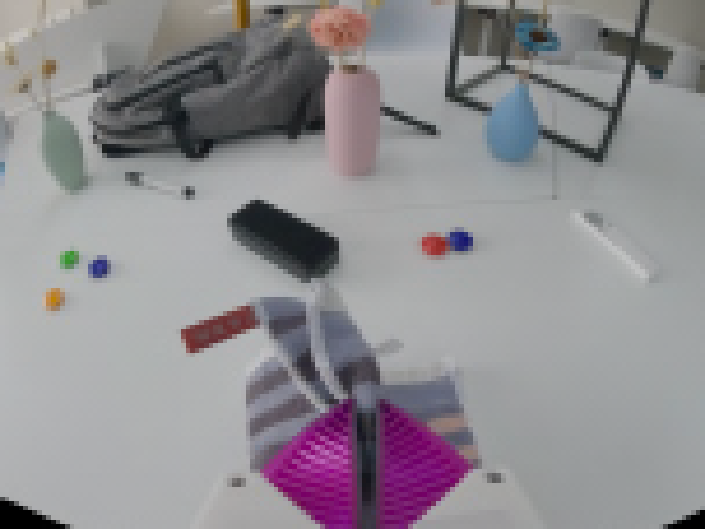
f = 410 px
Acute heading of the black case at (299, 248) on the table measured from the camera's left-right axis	35 deg
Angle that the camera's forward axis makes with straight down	44 deg
